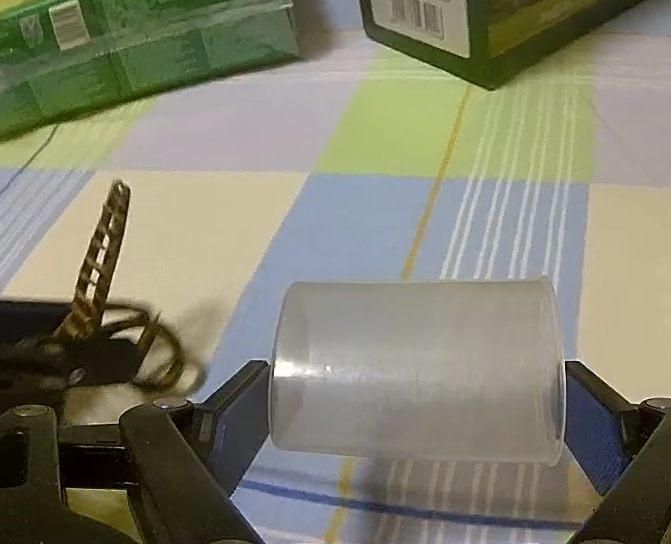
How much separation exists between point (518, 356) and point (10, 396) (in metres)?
0.129

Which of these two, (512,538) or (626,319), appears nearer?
(512,538)

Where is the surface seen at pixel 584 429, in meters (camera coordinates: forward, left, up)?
(0.112, -0.047, -0.031)

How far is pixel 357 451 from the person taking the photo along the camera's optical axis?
13.8 cm

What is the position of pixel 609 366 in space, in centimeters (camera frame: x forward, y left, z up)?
(22.3, -10.2, -3.7)

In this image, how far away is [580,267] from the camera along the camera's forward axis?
10.19 inches

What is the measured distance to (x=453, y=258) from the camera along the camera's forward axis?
278mm

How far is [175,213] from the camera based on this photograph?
0.337 metres

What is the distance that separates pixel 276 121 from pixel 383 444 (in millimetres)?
280

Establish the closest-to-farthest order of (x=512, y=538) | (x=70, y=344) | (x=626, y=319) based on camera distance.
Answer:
(x=512, y=538) → (x=70, y=344) → (x=626, y=319)

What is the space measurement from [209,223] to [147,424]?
0.784ft

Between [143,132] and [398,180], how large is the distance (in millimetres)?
185

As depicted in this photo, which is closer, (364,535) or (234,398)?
(234,398)

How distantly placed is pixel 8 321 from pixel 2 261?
5.66 inches

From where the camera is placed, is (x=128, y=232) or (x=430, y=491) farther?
(x=128, y=232)

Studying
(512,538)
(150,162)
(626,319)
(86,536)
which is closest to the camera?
(86,536)

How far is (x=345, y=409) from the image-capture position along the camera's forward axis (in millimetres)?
137

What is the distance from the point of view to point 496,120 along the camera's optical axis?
1.122ft

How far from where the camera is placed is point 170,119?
0.408 meters

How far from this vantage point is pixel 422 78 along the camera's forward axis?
15.19 inches

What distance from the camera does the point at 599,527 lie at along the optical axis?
6.2 cm

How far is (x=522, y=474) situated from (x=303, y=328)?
0.107m

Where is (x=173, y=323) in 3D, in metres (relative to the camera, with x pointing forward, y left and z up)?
(0.283, 0.074, -0.024)
